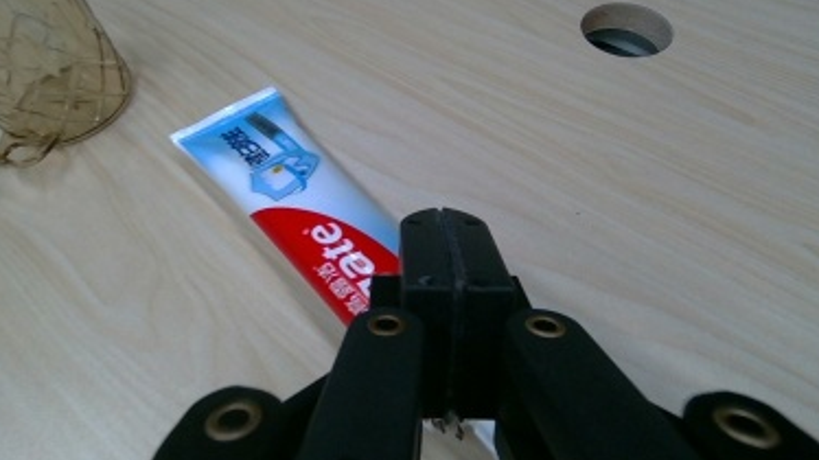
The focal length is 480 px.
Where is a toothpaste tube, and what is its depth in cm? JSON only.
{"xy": [325, 224], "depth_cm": 18.0}
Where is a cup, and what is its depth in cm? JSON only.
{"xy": [22, 53], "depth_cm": 21.7}
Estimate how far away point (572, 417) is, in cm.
5.4
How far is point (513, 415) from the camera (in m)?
0.07
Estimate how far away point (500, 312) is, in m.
0.08
